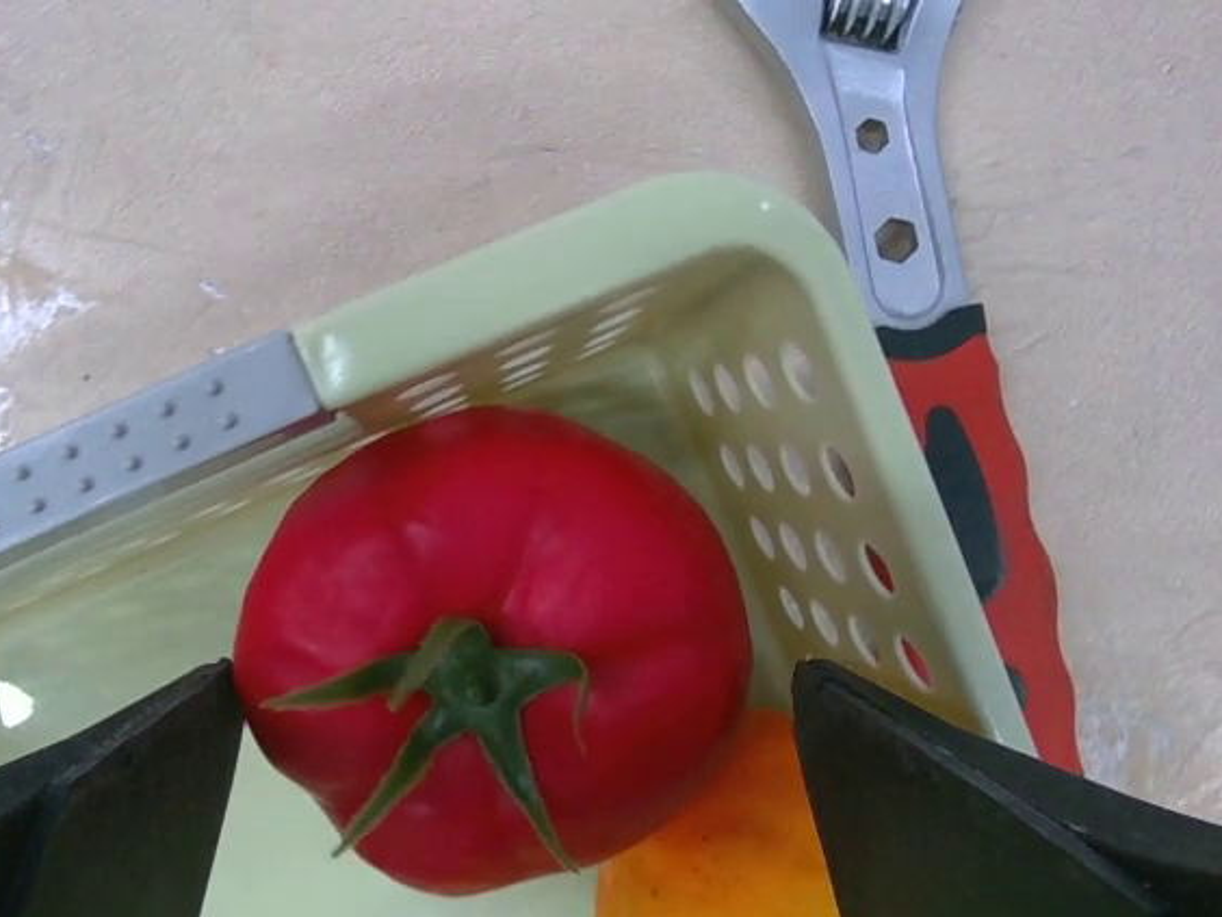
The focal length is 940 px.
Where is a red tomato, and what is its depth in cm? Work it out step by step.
Pixel: (495, 651)
Edge pixels: (309, 790), (692, 496)
Size in the image = √((692 − 309)² + (790 − 496)²) = 483 px
Real size ≈ 7.2 cm
Depth = focal length × real size ÷ size in the image = 940 × 7.2 ÷ 483 = 14.0 cm
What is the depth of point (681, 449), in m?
0.197
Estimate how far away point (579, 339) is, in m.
0.145
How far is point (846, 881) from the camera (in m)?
0.125
